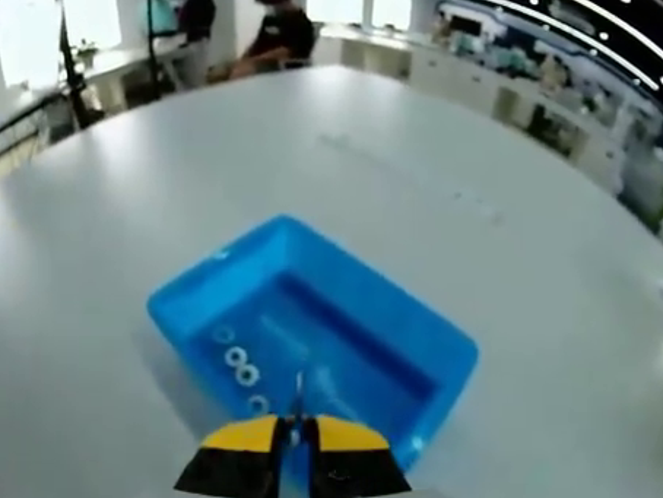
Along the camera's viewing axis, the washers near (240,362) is 0.191 meters out.
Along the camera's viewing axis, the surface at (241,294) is 0.225 meters out.
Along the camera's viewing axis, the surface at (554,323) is 0.250 meters out.
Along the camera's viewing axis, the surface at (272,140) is 0.443 meters out.
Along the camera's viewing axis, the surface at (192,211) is 0.305 meters out.
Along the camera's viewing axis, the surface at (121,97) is 1.909 meters out.
